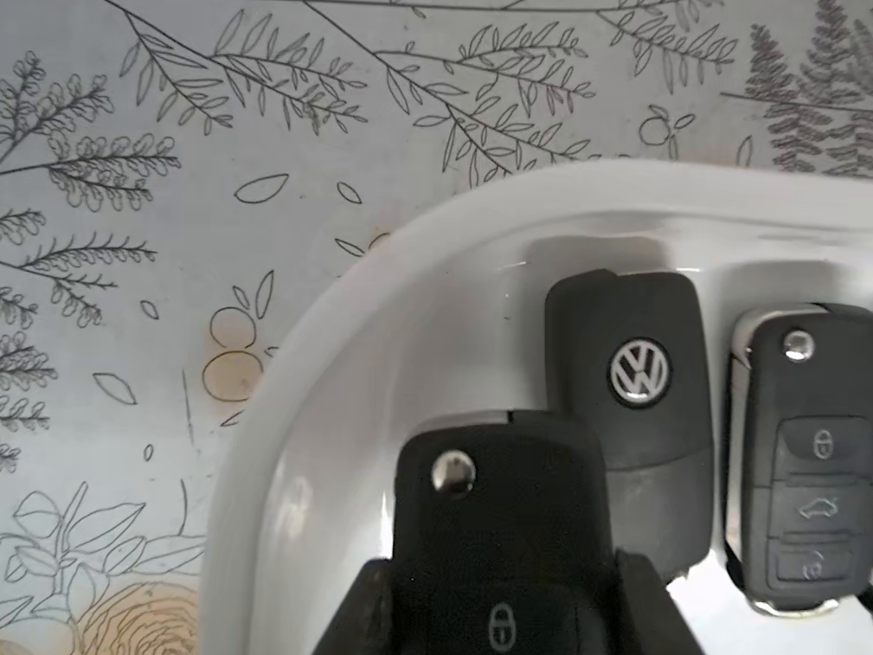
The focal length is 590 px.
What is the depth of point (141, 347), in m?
0.126
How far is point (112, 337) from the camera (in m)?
0.125
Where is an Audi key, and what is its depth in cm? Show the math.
Location: (808, 469)
Edges: (803, 615), (814, 304)
Size in pixels = √((814 - 803)² + (615 - 304)²) = 311 px
Real size ≈ 6.9 cm
Depth = focal length × real size / size in pixels = 590 × 6.9 / 311 = 13.1 cm
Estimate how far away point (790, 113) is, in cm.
13.8
